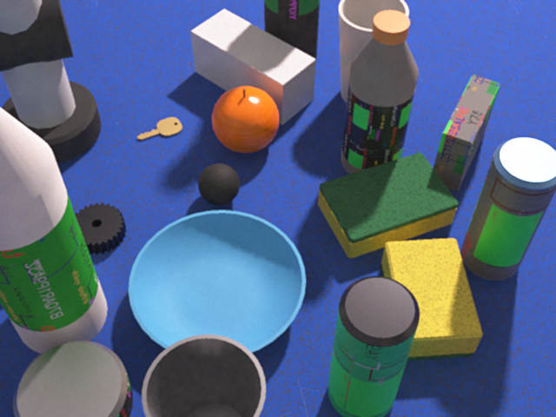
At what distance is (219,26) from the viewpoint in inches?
30.27

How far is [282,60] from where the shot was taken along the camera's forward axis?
28.91 inches

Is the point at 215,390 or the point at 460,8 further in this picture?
the point at 460,8

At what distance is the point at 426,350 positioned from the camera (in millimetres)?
573

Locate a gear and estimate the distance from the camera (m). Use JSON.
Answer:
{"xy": [101, 227], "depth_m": 0.652}

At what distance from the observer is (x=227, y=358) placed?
1.684 ft

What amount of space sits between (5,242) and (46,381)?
5.10 inches

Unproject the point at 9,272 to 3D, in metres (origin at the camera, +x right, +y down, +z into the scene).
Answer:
(-0.185, 0.044, 0.492)

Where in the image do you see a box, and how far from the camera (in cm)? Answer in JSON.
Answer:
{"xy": [253, 62], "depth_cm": 73.2}

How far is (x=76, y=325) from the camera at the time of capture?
56.7cm

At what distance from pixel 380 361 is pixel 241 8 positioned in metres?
0.554

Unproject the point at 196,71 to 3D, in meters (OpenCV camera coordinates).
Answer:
(-0.092, -0.155, 0.806)

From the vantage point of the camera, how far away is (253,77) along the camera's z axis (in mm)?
738

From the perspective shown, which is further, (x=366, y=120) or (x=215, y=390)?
(x=366, y=120)

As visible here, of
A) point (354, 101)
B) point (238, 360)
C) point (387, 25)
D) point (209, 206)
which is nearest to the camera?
point (238, 360)

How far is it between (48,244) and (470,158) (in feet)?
1.340

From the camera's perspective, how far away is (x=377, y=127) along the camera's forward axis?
0.647 metres

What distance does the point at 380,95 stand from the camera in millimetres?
617
